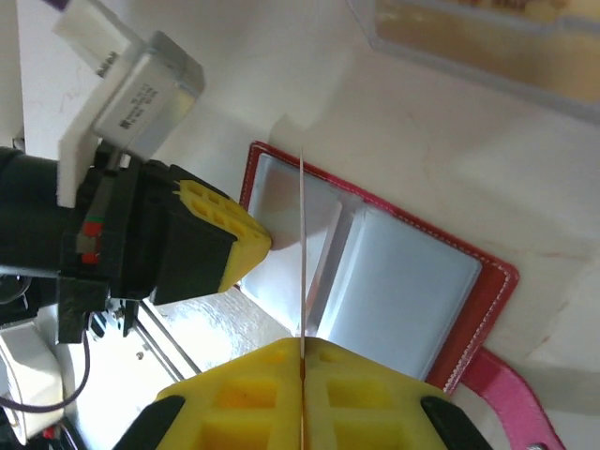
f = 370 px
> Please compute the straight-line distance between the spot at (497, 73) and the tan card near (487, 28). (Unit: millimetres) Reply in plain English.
Straight-line distance, the spot at (497, 73) to the tan card near (487, 28): 19 mm.
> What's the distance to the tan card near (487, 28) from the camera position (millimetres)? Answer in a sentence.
The estimated depth of the tan card near (487, 28) from the camera is 123 mm.
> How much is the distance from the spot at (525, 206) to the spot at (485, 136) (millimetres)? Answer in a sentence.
Between the spot at (525, 206) and the spot at (485, 136), the distance is 31 mm.
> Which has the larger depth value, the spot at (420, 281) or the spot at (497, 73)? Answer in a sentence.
In this photo, of the spot at (420, 281) and the spot at (497, 73), the more distant one is the spot at (420, 281).
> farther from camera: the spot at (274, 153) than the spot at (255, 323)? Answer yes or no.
no
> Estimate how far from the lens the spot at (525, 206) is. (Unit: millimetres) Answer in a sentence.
The spot at (525, 206) is at a depth of 138 mm.
